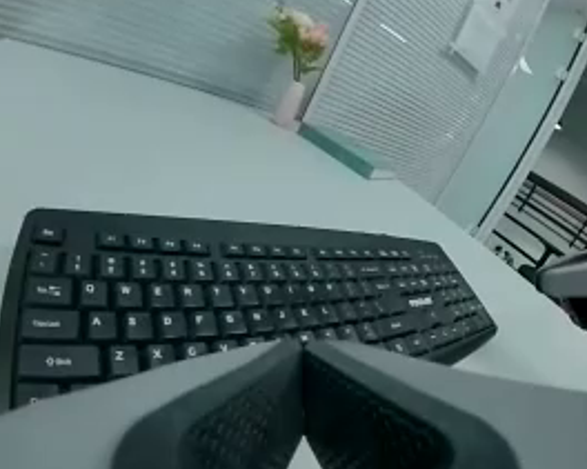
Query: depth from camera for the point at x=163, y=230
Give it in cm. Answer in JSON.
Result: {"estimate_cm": 23.4}
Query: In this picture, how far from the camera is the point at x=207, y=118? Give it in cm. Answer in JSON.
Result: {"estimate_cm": 70.2}
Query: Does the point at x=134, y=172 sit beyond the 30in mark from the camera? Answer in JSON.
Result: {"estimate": false}
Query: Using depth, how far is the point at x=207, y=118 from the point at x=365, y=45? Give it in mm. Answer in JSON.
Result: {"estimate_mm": 679}
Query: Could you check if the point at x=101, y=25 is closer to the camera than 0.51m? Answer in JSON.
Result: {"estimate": false}
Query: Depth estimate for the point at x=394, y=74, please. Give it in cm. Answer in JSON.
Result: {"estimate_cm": 116.6}
